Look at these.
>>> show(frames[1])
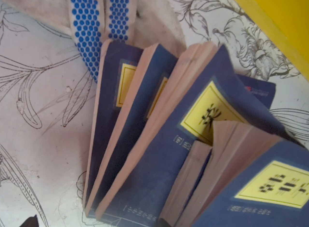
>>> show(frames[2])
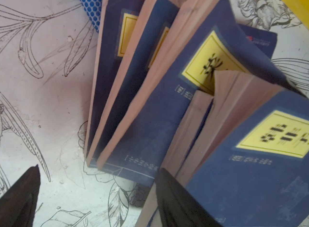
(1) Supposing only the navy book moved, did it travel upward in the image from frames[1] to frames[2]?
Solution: yes
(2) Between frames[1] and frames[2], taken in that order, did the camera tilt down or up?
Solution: down
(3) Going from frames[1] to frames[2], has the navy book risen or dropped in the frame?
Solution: risen
